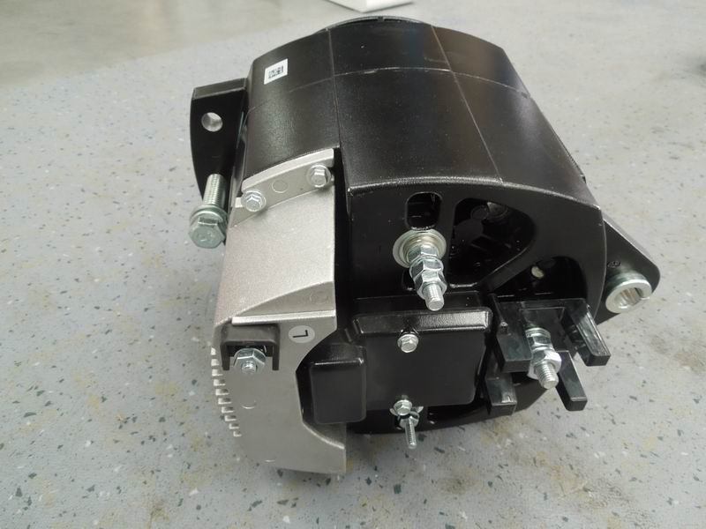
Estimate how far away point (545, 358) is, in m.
0.246
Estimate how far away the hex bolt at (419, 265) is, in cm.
23.4
